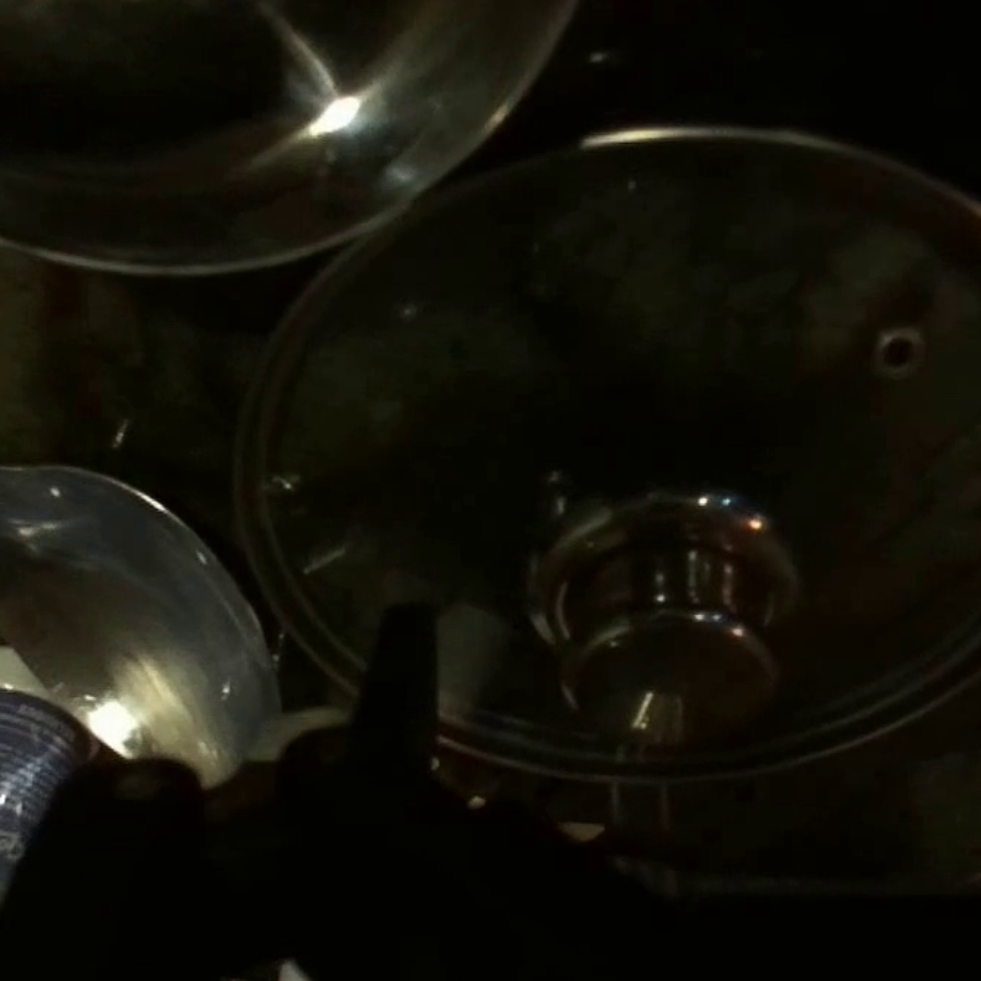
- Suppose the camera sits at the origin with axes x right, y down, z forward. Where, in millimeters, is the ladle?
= (-91, 20, 256)
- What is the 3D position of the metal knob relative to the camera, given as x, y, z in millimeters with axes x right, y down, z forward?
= (30, 11, 216)
